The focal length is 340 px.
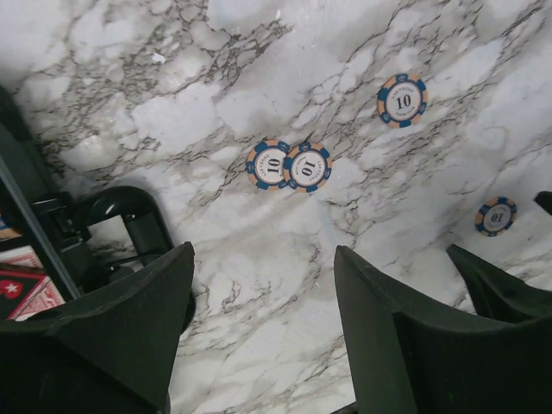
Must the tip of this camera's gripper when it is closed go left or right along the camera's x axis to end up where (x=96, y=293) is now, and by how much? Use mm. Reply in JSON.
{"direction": "left", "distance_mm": 43}

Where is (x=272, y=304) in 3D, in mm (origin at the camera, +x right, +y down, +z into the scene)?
(-6, 87, 315)

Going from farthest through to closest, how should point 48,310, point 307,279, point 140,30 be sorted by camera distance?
1. point 307,279
2. point 140,30
3. point 48,310

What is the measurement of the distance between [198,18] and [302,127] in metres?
0.101

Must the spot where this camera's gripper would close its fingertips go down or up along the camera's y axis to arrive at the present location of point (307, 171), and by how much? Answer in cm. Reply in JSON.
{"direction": "up", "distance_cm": 5.0}

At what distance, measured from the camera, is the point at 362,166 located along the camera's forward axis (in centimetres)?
27.6

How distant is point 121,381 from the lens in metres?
0.080

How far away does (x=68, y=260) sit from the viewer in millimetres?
221

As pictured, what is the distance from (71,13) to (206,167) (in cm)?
12.6

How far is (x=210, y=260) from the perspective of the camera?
28.8 cm

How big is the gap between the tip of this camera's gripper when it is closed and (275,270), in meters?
0.156

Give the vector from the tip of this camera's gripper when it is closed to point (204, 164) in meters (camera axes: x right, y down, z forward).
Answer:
(-0.049, -0.054, 0.107)

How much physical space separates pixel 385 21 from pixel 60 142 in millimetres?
244

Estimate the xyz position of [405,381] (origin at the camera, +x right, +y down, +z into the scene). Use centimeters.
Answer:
(2.5, 3.4, 6.7)

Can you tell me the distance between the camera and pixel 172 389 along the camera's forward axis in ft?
1.110

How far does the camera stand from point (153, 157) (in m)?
0.248

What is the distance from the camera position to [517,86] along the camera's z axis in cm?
26.9

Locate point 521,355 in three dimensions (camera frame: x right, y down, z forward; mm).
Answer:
(29, 17, 40)

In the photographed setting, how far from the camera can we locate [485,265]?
245 millimetres

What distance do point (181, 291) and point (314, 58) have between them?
188mm

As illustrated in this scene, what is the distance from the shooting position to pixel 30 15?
8.07 inches

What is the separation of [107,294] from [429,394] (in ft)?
0.262

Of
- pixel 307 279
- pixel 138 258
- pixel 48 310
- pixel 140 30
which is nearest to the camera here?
pixel 48 310

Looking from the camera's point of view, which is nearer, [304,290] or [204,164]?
[204,164]

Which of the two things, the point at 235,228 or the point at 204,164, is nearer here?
the point at 204,164

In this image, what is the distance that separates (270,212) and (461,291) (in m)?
0.222

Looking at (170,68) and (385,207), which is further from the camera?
(385,207)
